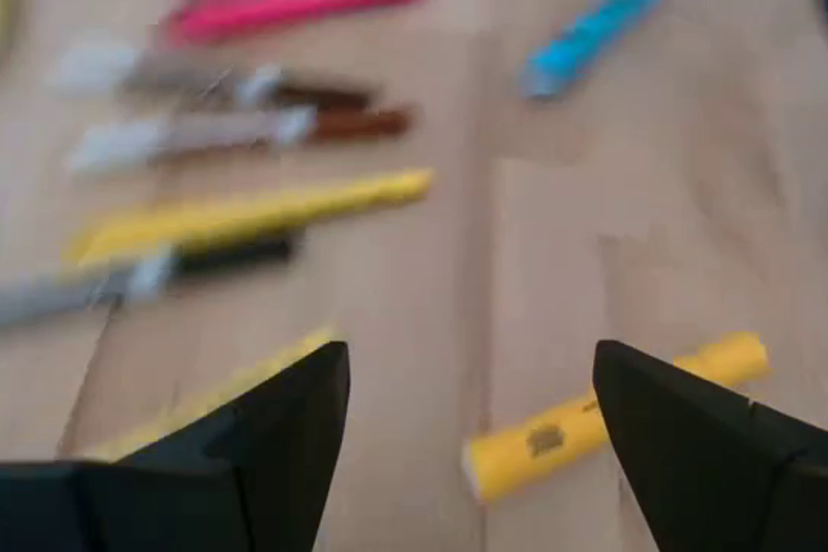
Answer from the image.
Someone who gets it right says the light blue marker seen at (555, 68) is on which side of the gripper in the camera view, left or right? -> right
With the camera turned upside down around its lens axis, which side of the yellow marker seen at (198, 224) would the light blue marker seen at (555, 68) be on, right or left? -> left
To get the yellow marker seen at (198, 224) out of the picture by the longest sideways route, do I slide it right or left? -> right
